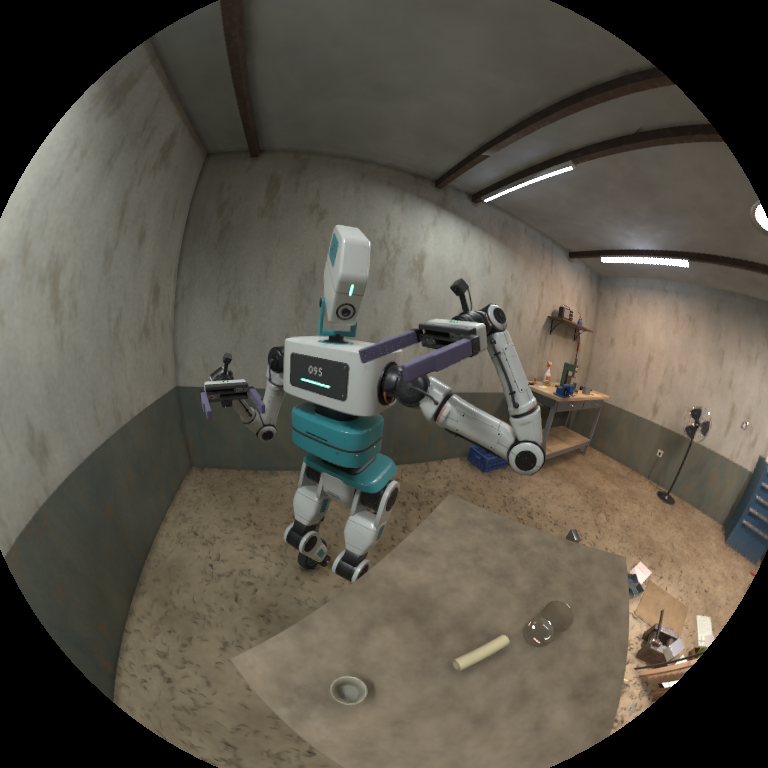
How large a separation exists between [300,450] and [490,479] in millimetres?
1800

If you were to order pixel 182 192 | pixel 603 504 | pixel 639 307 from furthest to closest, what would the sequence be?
1. pixel 639 307
2. pixel 603 504
3. pixel 182 192

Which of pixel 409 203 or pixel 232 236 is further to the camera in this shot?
pixel 409 203

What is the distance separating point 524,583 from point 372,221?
2205 millimetres

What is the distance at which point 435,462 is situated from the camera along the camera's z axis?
247.3 cm

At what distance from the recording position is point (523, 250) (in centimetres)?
216.6

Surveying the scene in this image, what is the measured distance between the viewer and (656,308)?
185.9 cm

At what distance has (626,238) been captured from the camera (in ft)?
4.603

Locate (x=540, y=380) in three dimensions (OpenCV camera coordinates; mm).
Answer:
(1954, -44, 2732)

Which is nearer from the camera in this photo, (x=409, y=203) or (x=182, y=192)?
(x=182, y=192)

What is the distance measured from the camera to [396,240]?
1.778 metres

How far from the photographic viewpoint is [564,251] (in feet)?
7.769

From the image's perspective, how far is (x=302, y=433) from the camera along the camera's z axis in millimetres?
717

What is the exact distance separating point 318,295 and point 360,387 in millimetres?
1376

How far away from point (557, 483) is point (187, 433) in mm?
3579

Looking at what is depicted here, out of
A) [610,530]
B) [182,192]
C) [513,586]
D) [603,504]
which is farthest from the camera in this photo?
[603,504]

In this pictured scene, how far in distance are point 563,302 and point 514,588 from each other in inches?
130.47

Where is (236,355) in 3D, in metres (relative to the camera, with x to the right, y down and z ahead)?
(-1.096, -0.212, 1.646)

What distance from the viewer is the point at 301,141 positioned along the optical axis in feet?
3.866

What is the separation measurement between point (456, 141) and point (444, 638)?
2321mm

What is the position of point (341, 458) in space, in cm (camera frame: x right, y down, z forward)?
(-11.7, 20.6, 67.0)

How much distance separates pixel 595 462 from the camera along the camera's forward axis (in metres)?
2.485

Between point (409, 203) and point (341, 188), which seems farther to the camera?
point (409, 203)
